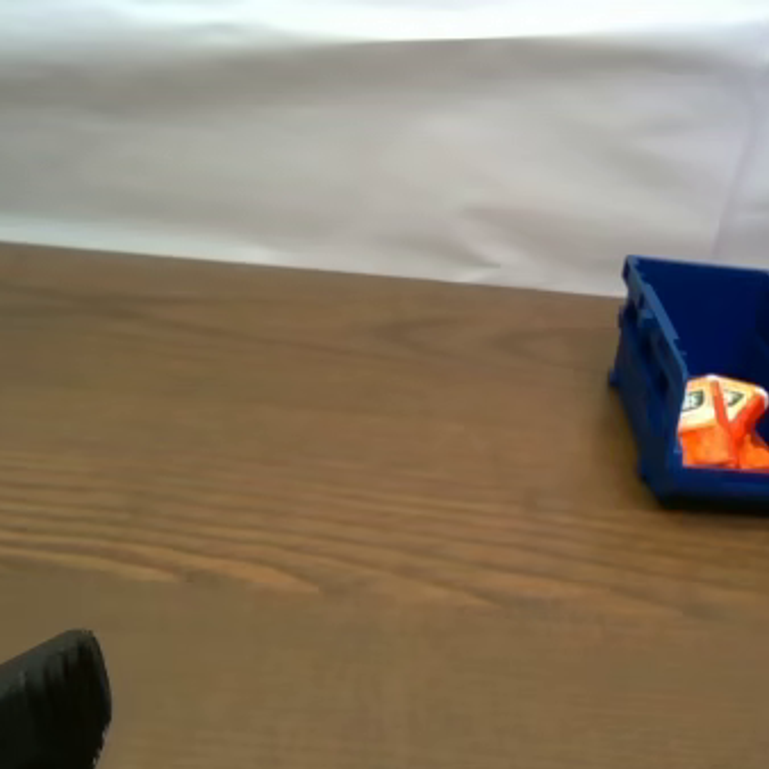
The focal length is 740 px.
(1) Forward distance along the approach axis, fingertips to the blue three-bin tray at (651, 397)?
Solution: approx. 11.6 inches
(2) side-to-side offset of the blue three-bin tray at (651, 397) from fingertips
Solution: 3.6 inches to the right
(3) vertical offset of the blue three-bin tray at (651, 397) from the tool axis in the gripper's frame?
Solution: 3.8 inches down
